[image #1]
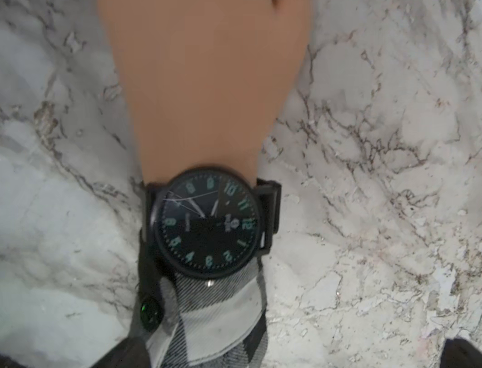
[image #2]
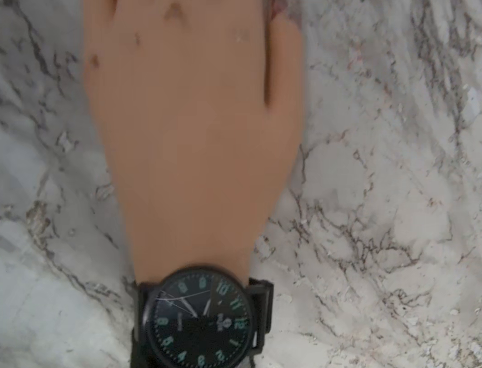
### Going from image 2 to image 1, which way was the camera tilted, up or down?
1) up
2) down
2) down

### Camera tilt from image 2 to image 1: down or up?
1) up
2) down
2) down

